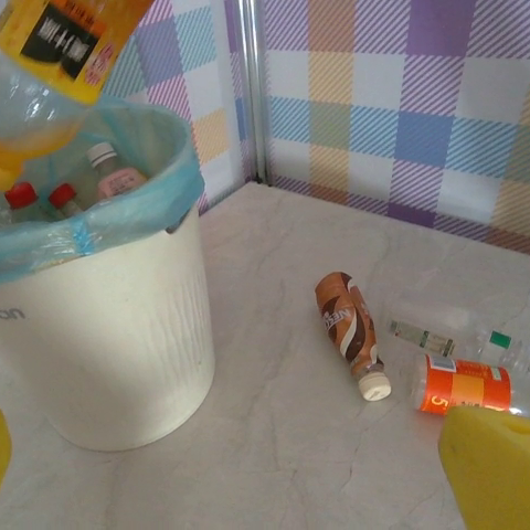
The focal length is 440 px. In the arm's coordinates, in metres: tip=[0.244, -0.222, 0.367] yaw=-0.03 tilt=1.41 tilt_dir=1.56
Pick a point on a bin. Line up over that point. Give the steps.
Bin: at (94, 353)
Spot straight below the gripper: below the picture
Gap right in the picture ≈ -0.131 m
Gap up in the picture ≈ 0.202 m
Picture right, in the arm's axes = (cos(yaw), sin(yaw)) = (cos(-0.03), sin(-0.03)) = (1.000, -0.030)
Picture up, in the arm's axes = (-sin(yaw), cos(yaw)) = (0.030, 1.000)
Move = gap right × picture right + gap up × picture up = -0.131 × (1.000, -0.030) + 0.202 × (0.030, 1.000) = (-0.125, 0.206) m
New position = tip + move = (0.244, -0.222) + (-0.125, 0.206) = (0.119, -0.016) m
Length of the move = √((-0.125)² + 0.206²) = 0.241 m
Already lined up (within 0.02 m)? 0.241 ≥ 0.02, so no
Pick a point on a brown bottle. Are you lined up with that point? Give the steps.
Brown bottle: at (348, 326)
Spot straight below the gripper: below the picture
Gap right in the picture ≈ 0.113 m
Gap up in the picture ≈ 0.319 m
Picture right, in the arm's axes = (cos(yaw), sin(yaw)) = (cos(-0.03), sin(-0.03)) = (1.000, -0.030)
Picture up, in the arm's axes = (-sin(yaw), cos(yaw)) = (0.030, 1.000)
Move = gap right × picture right + gap up × picture up = 0.113 × (1.000, -0.030) + 0.319 × (0.030, 1.000) = (0.123, 0.316) m
New position = tip + move = (0.244, -0.222) + (0.123, 0.316) = (0.367, 0.094) m
Length of the move = √(0.123² + 0.316²) = 0.339 m
Lined up (within 0.02 m)? 0.339 ≥ 0.02, so no
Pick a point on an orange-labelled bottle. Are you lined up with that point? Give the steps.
Orange-labelled bottle: at (464, 389)
Spot straight below the gripper: below the picture
Gap right in the picture ≈ 0.201 m
Gap up in the picture ≈ 0.215 m
Picture right, in the arm's axes = (cos(yaw), sin(yaw)) = (cos(-0.03), sin(-0.03)) = (1.000, -0.030)
Picture up, in the arm's axes = (-sin(yaw), cos(yaw)) = (0.030, 1.000)
Move = gap right × picture right + gap up × picture up = 0.201 × (1.000, -0.030) + 0.215 × (0.030, 1.000) = (0.207, 0.209) m
New position = tip + move = (0.244, -0.222) + (0.207, 0.209) = (0.451, -0.013) m
Length of the move = √(0.207² + 0.209²) = 0.294 m
Lined up (within 0.02 m)? 0.294 ≥ 0.02, so no
